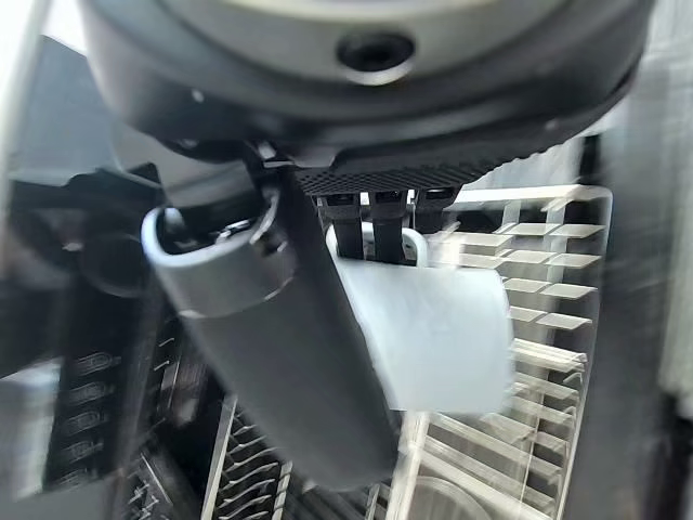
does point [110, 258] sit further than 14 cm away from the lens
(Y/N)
Y
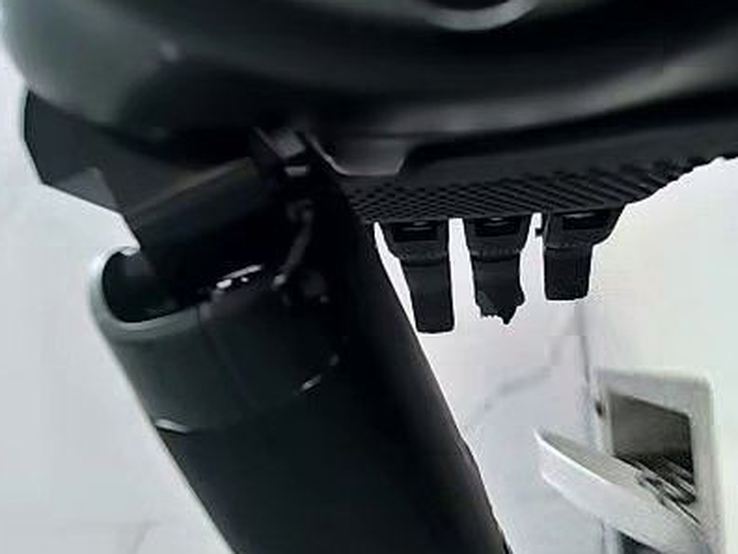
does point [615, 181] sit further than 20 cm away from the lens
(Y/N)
N
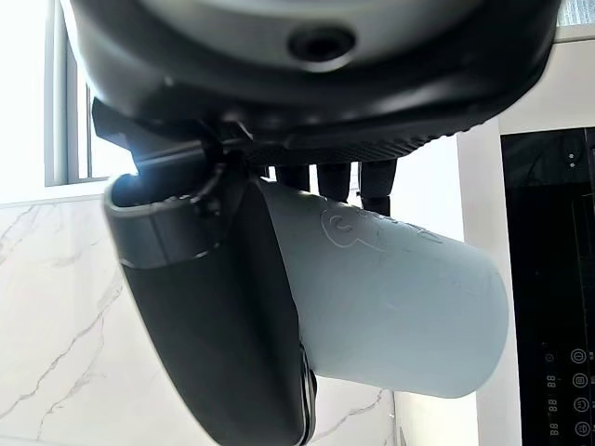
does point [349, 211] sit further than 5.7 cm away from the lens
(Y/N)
Y
